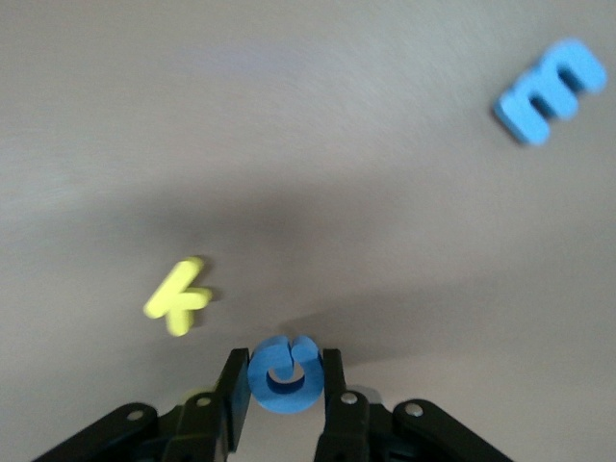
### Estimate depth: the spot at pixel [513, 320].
It's 17cm away.

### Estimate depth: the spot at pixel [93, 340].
It's 18cm away.

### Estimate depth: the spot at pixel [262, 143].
It's 16cm away.

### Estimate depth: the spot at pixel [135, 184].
It's 16cm away.

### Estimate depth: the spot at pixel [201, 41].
It's 15cm away.

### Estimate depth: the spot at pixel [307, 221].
It's 16cm away.

